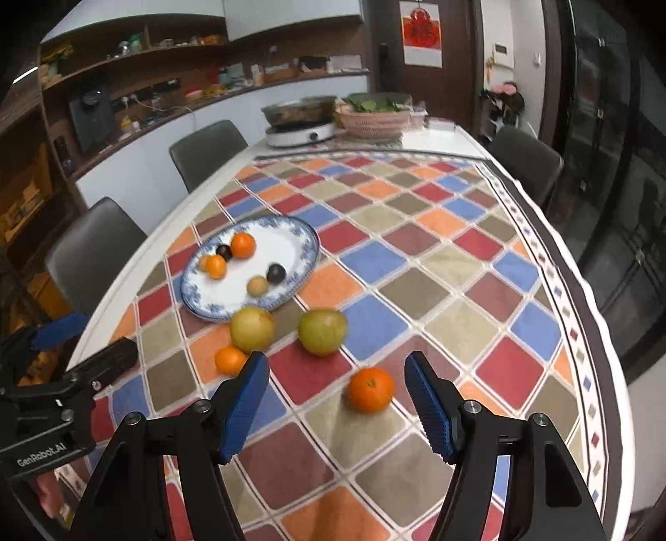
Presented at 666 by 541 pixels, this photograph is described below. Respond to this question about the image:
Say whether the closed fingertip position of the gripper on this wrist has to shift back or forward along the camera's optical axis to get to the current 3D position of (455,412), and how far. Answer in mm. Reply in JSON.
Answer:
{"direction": "back", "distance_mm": 57}

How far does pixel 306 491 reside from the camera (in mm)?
164

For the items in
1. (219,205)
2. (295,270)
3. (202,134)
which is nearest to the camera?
(295,270)

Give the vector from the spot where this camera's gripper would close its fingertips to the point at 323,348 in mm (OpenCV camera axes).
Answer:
(-14, 21, 104)

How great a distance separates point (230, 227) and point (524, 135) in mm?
858

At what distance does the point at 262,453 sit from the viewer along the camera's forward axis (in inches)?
7.45

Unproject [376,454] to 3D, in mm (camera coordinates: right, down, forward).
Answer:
(33, 143, 183)

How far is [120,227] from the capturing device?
64.0cm

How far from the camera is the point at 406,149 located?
2.146 feet

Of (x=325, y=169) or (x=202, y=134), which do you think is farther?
(x=202, y=134)

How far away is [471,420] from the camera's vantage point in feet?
0.219

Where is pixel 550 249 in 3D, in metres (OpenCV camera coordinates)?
(0.370, -0.065, 0.328)

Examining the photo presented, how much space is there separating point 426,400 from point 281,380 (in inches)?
7.27

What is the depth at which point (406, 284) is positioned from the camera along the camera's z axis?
0.309 m

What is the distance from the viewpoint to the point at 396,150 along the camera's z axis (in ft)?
2.136

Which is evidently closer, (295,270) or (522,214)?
(295,270)

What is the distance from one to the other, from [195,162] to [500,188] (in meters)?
0.988

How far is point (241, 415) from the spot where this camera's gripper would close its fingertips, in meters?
0.062

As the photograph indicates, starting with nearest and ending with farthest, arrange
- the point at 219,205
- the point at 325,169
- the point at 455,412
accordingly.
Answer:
the point at 455,412
the point at 219,205
the point at 325,169

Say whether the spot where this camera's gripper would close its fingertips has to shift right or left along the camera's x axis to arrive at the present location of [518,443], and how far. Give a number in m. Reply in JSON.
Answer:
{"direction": "right", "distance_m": 0.059}

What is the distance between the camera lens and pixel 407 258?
1.115 feet

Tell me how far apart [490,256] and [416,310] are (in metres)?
0.161

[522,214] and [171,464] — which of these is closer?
[171,464]

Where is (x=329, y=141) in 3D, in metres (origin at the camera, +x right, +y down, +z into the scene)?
(-0.024, -0.484, 0.759)

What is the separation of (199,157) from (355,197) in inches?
28.73

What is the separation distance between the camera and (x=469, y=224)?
0.385 m

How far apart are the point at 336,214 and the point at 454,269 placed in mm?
219
